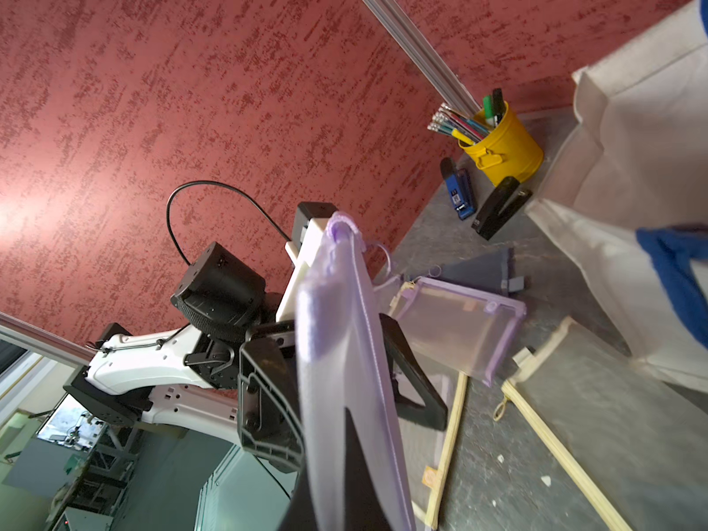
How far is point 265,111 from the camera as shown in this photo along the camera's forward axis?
64.9 cm

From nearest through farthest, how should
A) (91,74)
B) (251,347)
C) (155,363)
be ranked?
(251,347) → (155,363) → (91,74)

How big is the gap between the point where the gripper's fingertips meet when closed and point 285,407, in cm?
7.2

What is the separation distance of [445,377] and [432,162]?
54.3 centimetres

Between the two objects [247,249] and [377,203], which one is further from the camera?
[377,203]

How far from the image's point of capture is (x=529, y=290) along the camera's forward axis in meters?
0.46

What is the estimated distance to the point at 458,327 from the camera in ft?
1.58

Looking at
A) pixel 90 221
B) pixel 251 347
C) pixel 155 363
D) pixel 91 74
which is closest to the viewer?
pixel 251 347

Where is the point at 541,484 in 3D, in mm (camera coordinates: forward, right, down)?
(338, 195, 215)

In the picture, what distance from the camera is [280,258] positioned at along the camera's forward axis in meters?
0.76

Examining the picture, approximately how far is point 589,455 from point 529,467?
0.199 ft

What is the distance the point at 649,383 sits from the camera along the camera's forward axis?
12.39 inches

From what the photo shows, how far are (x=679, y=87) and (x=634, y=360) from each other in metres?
0.23

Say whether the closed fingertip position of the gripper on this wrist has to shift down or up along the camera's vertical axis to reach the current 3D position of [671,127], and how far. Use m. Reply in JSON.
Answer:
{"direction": "up", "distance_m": 0.154}

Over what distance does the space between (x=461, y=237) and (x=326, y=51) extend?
1.579 ft

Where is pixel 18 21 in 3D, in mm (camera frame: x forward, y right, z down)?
(475, -609, -412)

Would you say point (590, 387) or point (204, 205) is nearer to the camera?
point (590, 387)

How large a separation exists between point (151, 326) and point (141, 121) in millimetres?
450

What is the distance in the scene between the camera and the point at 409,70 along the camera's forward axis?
0.72m

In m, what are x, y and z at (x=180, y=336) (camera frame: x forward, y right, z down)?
(0.338, -0.207, 0.079)

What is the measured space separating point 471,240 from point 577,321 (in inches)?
9.34

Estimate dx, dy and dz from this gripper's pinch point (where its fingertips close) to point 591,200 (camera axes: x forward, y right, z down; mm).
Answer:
(142, 183, -94)

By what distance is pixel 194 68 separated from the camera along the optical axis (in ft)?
1.91

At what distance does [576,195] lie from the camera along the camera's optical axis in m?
0.23

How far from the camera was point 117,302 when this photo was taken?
0.67 metres

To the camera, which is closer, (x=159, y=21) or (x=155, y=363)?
(x=155, y=363)

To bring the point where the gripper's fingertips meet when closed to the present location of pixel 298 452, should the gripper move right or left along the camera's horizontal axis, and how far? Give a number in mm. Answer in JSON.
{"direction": "left", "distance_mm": 21}
